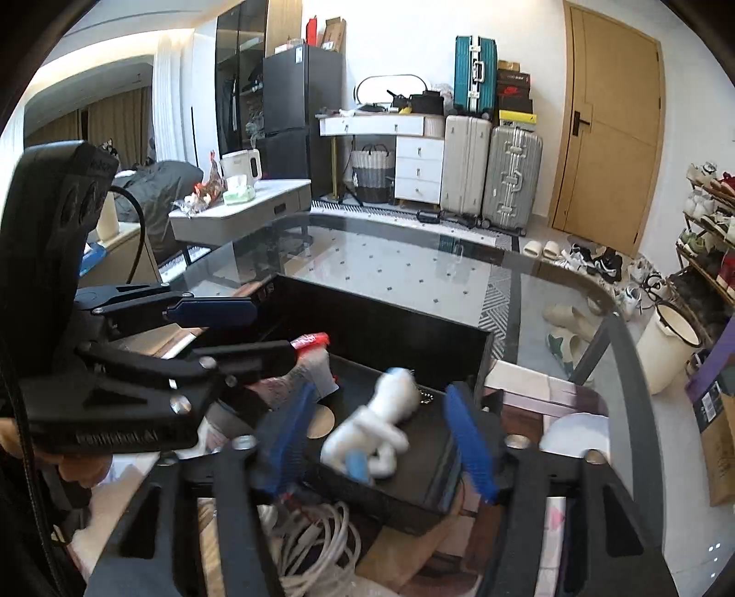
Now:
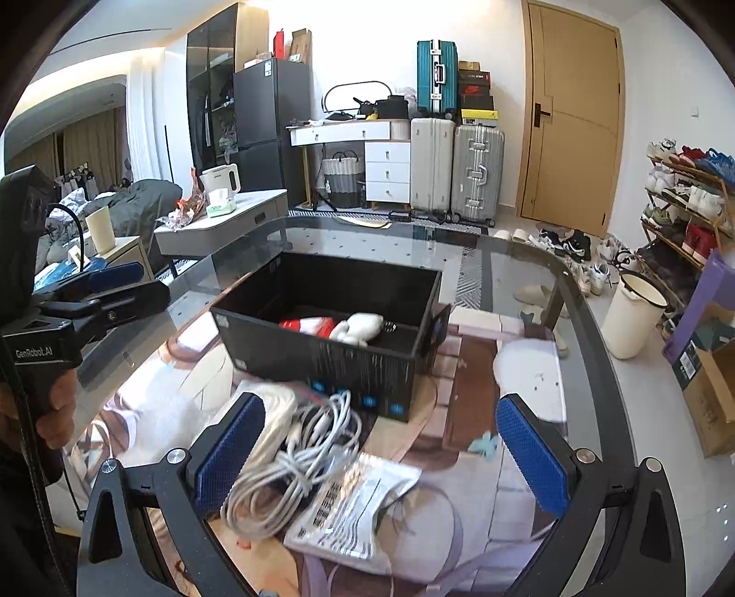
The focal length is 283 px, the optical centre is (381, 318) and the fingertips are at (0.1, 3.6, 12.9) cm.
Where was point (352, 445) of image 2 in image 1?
[346, 568]
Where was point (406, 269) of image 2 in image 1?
[447, 324]
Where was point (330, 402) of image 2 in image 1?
[320, 511]
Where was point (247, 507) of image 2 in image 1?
out of view
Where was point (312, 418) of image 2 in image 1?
[295, 530]
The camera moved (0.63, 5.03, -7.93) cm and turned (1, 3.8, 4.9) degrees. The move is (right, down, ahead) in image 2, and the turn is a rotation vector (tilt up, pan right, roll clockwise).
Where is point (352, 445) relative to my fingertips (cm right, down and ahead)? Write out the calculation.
Same point in image 1: (346, 568)
Lens distortion: too large to triangulate
Depth ≈ 18.7 cm
Right of the camera ≈ -2.1 cm
Down from the camera ≈ 9.0 cm
From the fingertips = (right, down, depth) − fingertips = (-2.1, 9.0, 18.7) − (0.1, 3.6, 12.9) = (-2.2, 5.4, 5.8) cm
Between the fingers? no
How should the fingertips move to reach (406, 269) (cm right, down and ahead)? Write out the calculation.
Same point in image 1: (447, 324)
Lens distortion: small
Without the rotation = (447, 324) rotated by (-1, -3.8, -4.9) degrees = (428, 324)
Parallax in y = 324 − 269 = 55 px
Pixels from centre = 324 − 318 = 6 px
Depth = (focal length × move down − pixels from centre × move ahead) / parallax = (283 × 5.03 − 6 × (-7.93)) / 55 = (1423.49 − (-47.58)) / 55 = 1471.07 / 55 = 26.7 cm
Right of the camera = (x − centre x) × depth / focal length = (406 − 381) × 26.7 / 283 = 2.4 cm
Down from the camera = (y − centre y) × depth / focal length = (269 − 318) × 26.7 / 283 = -4.6 cm
From the fingertips = (right, down, depth) − fingertips = (2.4, -4.6, 26.7) − (0.1, 3.6, 12.9) = (2.3, -8.2, 13.8) cm
Between the fingers? no
